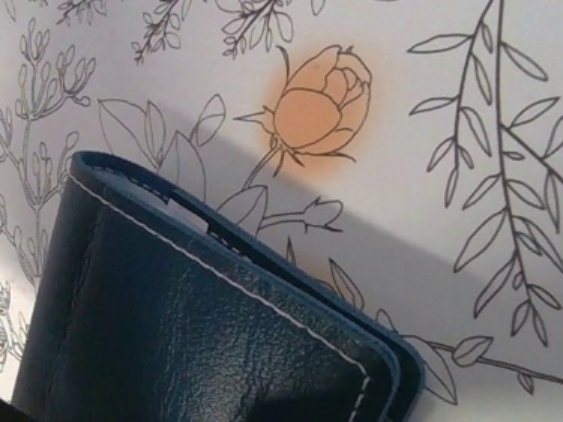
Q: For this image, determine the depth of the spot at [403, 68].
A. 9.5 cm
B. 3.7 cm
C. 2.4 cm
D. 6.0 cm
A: A.
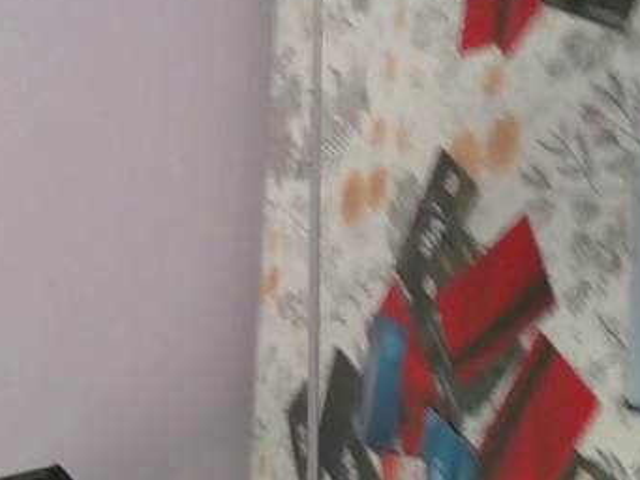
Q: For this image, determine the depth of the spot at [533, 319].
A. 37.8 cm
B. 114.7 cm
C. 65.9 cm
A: A.
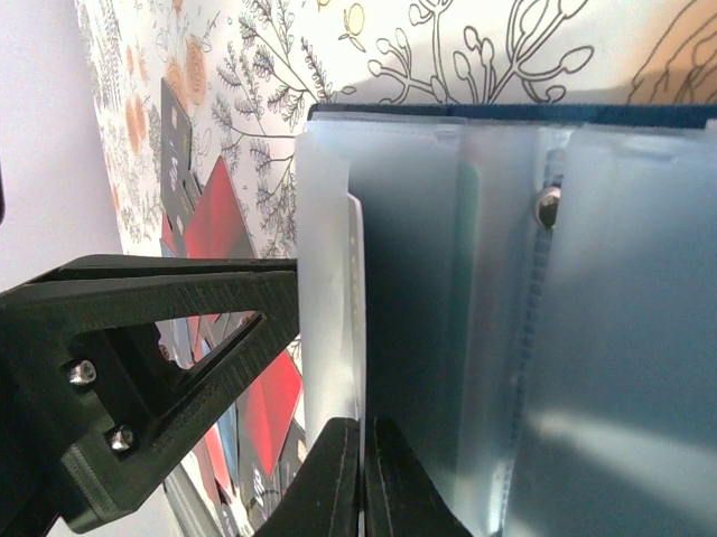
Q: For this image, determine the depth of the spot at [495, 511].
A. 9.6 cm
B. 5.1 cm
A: A.
